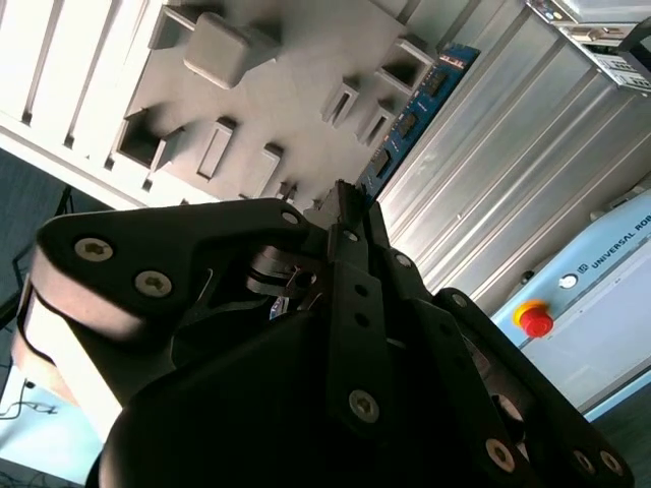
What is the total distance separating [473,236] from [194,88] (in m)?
0.300

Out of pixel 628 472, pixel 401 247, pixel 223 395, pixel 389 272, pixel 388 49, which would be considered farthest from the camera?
pixel 401 247

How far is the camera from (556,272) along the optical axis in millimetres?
381

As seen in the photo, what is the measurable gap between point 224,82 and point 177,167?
188mm

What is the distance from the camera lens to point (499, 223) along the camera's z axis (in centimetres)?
40.4

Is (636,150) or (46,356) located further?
(636,150)

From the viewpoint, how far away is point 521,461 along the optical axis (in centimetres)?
7.0

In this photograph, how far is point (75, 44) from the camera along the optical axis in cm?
33.5

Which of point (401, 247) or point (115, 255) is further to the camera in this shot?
point (401, 247)

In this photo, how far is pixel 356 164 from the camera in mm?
373

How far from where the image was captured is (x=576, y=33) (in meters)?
0.289

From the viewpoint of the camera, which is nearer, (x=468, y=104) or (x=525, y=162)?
(x=468, y=104)

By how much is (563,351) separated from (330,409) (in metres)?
0.470

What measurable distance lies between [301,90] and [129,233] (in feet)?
0.948

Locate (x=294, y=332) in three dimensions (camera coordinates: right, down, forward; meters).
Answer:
(-0.006, 0.019, 0.084)

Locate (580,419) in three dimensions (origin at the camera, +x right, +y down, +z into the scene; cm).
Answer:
(6.1, 4.3, 9.5)

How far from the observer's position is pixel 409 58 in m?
0.311

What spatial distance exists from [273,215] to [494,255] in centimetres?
36.5

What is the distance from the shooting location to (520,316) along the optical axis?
40.0 centimetres

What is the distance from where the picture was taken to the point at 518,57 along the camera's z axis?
1.081 ft

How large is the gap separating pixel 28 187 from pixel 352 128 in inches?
54.47

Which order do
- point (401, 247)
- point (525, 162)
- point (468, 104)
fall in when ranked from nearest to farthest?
point (468, 104) < point (525, 162) < point (401, 247)

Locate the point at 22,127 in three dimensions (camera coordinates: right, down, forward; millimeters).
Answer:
(-282, -106, 372)
